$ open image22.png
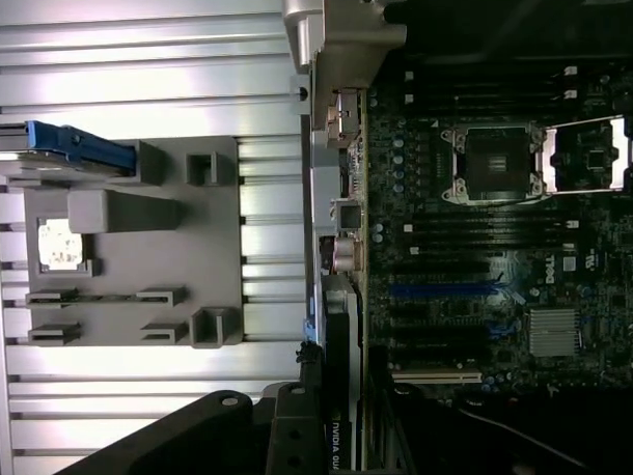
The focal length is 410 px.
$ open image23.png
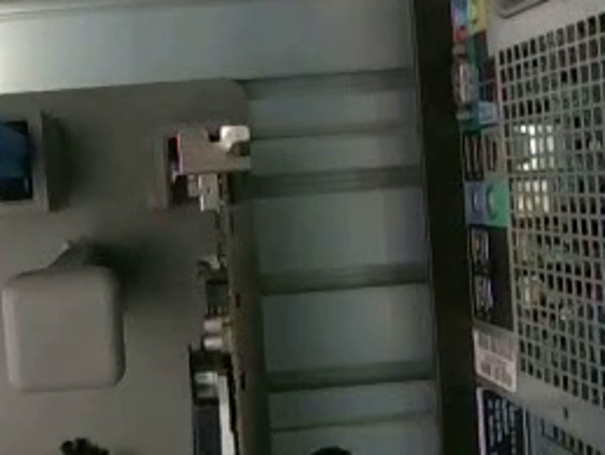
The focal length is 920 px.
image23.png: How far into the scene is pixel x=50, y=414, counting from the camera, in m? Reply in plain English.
Approximately 0.360 m.
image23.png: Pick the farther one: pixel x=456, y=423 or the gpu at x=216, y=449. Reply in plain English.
Pixel x=456, y=423 is the farther one.
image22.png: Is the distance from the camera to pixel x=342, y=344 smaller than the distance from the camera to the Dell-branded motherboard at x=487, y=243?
yes
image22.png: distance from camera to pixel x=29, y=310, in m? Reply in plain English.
It's about 0.427 m away.
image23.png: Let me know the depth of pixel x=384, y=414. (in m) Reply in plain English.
It's roughly 0.388 m from the lens.
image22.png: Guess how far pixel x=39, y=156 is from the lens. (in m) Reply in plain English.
0.267 m, roughly.
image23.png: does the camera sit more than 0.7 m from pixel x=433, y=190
no
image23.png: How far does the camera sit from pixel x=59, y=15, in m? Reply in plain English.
0.358 m, roughly.
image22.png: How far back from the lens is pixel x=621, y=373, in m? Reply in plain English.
It's 0.383 m away.
